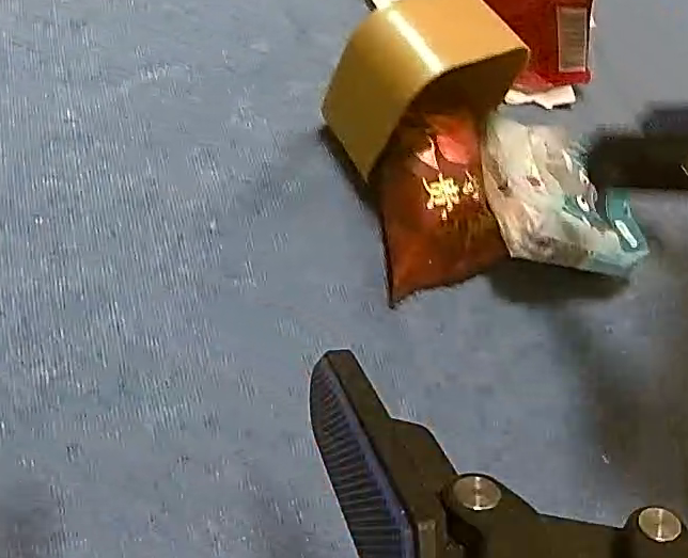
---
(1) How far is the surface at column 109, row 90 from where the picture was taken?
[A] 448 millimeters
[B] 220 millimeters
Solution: [B]
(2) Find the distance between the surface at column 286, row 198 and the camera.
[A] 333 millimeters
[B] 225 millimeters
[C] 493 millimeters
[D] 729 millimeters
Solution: [B]
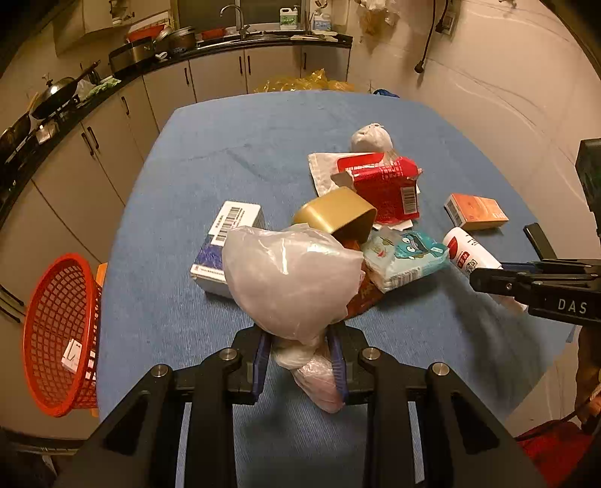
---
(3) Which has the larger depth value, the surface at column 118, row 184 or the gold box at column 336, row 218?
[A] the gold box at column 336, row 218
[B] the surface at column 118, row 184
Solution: [B]
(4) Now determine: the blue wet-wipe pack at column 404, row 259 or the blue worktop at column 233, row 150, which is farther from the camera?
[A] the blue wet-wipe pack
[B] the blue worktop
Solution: [B]
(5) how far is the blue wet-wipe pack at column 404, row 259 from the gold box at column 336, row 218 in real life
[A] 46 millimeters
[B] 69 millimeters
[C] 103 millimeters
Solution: [B]
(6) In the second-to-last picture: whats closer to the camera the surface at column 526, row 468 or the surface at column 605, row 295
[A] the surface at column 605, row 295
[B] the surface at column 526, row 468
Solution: [B]
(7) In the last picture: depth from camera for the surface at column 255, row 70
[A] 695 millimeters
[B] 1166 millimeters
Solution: [B]
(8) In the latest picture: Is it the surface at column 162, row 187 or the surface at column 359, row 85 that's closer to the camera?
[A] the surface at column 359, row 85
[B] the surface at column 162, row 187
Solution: [B]
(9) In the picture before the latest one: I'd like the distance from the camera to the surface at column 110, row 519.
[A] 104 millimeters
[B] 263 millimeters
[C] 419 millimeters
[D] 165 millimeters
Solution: [D]
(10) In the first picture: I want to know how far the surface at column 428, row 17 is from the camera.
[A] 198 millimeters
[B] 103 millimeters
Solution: [A]
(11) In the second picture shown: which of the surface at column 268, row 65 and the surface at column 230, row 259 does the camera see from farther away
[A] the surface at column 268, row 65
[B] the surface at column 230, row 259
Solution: [A]
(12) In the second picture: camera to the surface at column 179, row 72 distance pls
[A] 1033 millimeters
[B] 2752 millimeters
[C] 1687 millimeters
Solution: [A]
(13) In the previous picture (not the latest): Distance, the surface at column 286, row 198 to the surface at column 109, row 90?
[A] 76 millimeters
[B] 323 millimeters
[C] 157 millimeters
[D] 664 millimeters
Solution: [A]
